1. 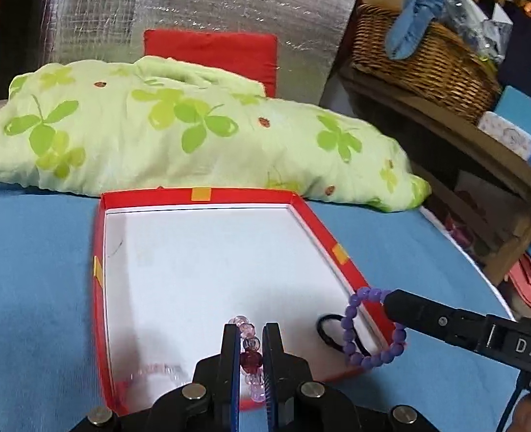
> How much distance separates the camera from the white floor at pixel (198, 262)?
Maybe 0.30 meters.
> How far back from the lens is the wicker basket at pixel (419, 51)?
It's 0.62 meters away.
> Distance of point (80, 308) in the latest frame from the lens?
Maybe 0.22 meters.
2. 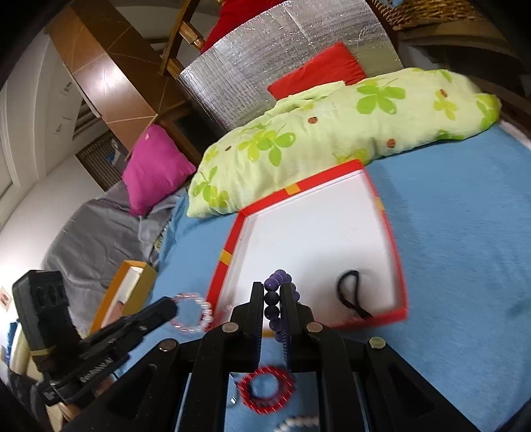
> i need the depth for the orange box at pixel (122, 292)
0.56 meters.
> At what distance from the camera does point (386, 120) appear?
Its depth is about 0.26 meters.
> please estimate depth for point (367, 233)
Close to 0.24 meters.
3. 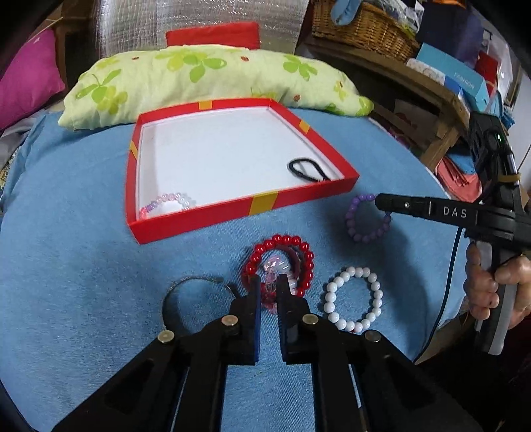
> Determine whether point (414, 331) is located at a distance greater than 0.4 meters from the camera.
no
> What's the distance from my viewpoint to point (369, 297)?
Close to 0.17 meters.
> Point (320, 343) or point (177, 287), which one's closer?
That would be point (320, 343).
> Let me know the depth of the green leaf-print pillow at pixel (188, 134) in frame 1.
Depth: 0.37 meters.
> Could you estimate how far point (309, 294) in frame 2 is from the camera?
Maybe 0.23 meters.
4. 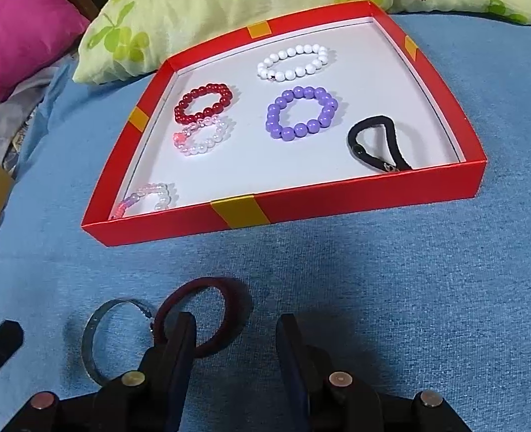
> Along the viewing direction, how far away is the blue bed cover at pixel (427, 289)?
It's 0.13 meters away.
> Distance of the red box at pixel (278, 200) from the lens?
Somewhere near 0.16 meters.
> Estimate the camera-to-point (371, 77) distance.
0.23 meters or so.
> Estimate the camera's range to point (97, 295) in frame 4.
The depth is 0.20 meters.
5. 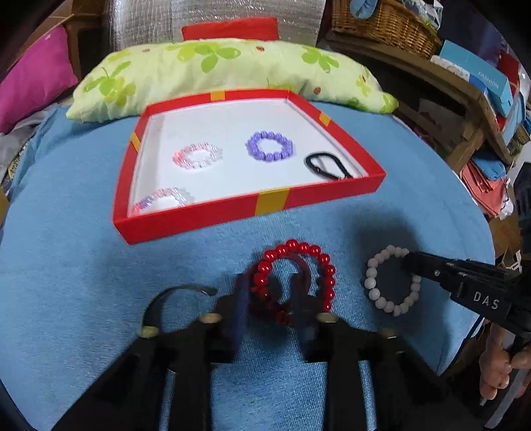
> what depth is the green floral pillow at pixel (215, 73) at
It's about 0.29 meters away.
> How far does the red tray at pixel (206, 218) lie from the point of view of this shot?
About 0.15 meters.
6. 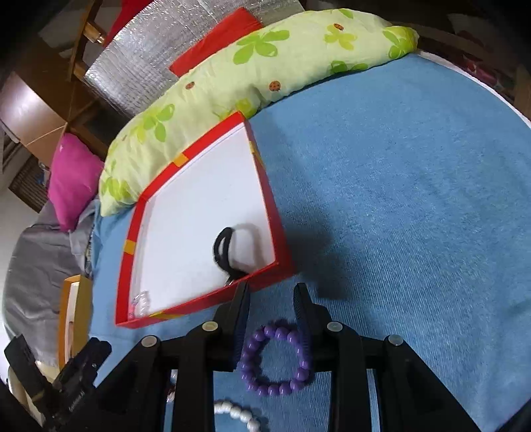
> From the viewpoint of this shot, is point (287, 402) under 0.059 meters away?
no
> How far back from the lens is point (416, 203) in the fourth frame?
0.16 meters, roughly.
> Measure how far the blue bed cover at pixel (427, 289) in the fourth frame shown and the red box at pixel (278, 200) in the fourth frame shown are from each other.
approx 0.09 meters
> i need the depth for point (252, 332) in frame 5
0.12 meters from the camera.
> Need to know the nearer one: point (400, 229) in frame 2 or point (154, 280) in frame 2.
Point (400, 229) in frame 2, by the look of it.
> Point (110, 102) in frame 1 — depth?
It's about 0.34 meters away.
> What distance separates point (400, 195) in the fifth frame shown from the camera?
Looks like 0.22 meters.
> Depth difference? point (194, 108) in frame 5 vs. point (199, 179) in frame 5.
0.10 meters.
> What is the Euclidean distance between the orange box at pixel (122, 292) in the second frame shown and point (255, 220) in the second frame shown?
Close to 0.56 meters.
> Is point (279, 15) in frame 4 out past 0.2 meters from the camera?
yes
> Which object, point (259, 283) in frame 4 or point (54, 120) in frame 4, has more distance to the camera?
Point (54, 120) in frame 4 is the more distant one.
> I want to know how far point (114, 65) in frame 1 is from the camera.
It's about 0.49 meters away.
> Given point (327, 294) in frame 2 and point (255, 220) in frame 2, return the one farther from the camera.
The more distant is point (255, 220) in frame 2.
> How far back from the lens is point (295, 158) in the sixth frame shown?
Somewhere near 0.21 meters.
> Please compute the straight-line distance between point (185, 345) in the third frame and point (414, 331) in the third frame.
0.22 meters or so.
